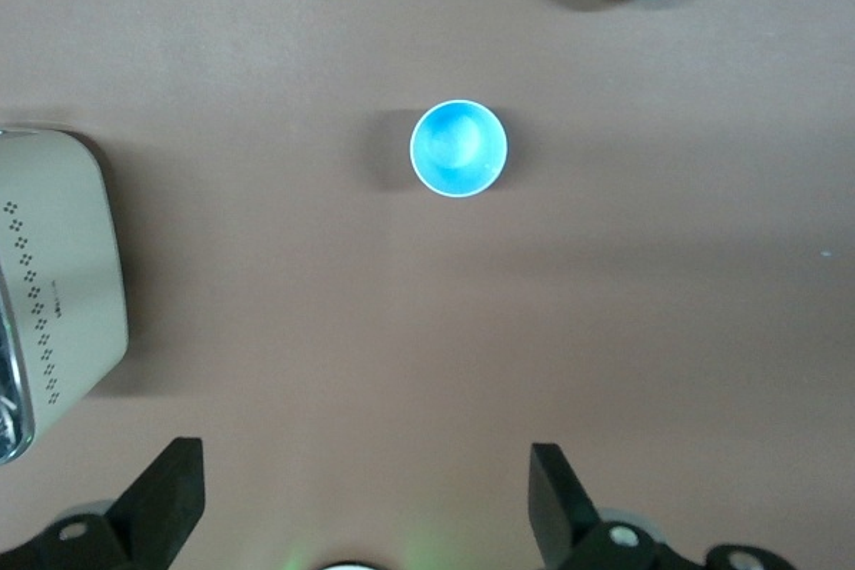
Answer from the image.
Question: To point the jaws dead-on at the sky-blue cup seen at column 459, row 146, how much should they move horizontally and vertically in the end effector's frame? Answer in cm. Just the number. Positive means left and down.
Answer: -6.3, -14.0

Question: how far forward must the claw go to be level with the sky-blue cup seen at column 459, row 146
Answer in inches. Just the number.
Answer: 14.4

